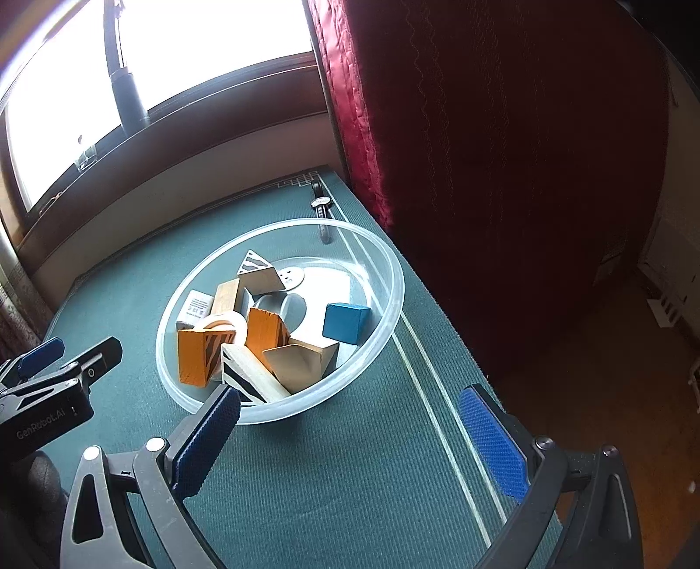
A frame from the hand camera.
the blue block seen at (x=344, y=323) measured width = 3 centimeters.
